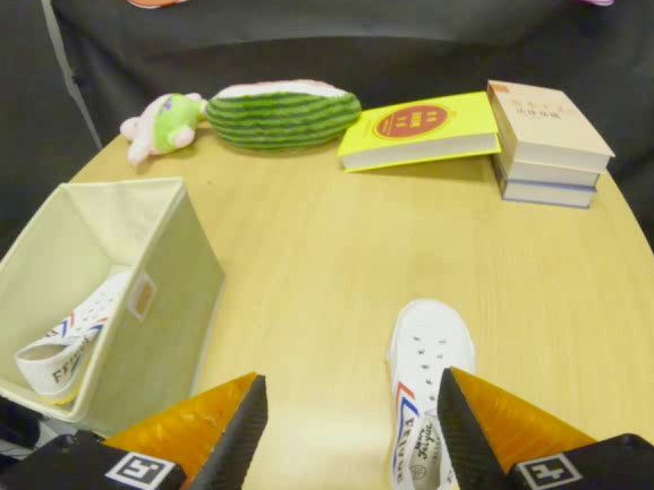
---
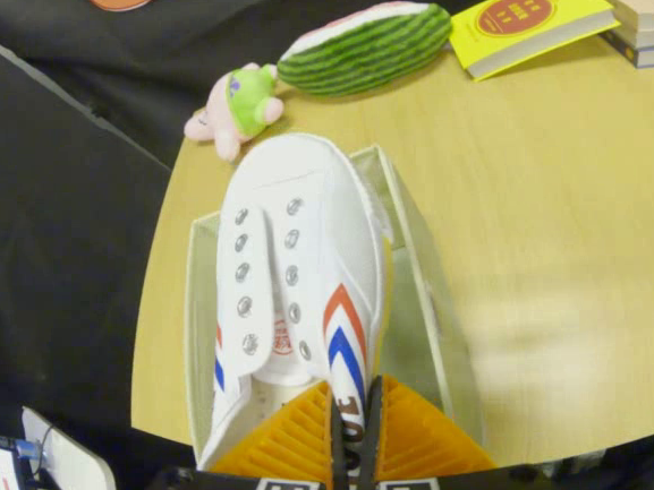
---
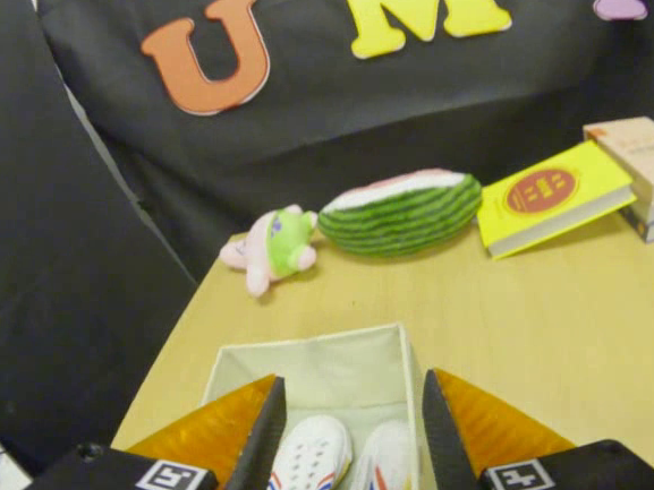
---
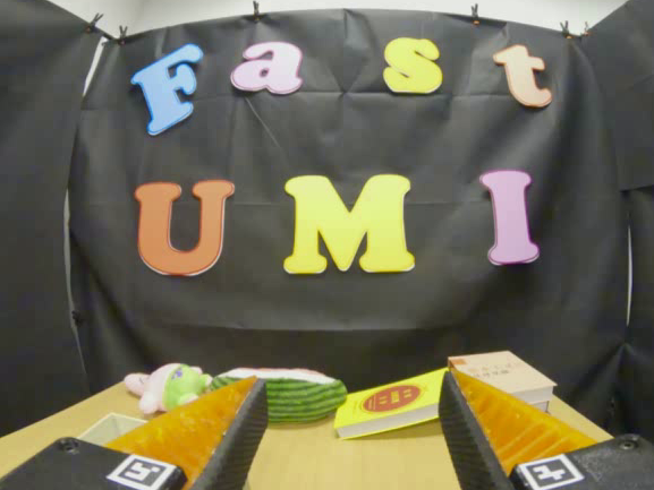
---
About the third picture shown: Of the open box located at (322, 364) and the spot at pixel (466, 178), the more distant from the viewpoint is the spot at pixel (466, 178).
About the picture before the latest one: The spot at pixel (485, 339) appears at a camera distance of 0.435 meters.
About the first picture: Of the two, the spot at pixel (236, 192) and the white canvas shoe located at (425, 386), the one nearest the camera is the white canvas shoe located at (425, 386).
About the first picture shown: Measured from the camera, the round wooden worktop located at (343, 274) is 0.453 meters away.
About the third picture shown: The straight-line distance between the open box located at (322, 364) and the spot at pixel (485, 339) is 0.233 meters.
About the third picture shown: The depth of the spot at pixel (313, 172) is 0.815 meters.
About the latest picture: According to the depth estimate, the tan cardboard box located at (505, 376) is 0.644 meters from the camera.
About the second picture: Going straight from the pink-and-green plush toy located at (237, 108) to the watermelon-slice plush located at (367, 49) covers 0.233 meters.
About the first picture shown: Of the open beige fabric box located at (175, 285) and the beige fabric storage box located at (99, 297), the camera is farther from the beige fabric storage box.
